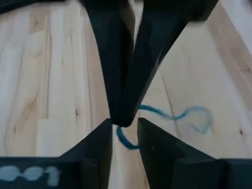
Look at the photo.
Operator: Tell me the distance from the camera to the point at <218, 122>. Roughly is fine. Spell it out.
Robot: Nine inches.
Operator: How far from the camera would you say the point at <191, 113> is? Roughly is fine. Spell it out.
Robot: Ten inches.
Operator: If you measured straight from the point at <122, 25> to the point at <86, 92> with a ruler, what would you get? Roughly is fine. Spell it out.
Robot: Nine inches.
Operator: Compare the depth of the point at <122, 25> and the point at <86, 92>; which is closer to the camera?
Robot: The point at <122, 25>.
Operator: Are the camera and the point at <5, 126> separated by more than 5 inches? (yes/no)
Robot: Yes.
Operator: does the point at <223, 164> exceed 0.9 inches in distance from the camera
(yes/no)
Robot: Yes.
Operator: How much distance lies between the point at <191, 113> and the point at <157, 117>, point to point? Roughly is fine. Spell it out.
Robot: Two inches.
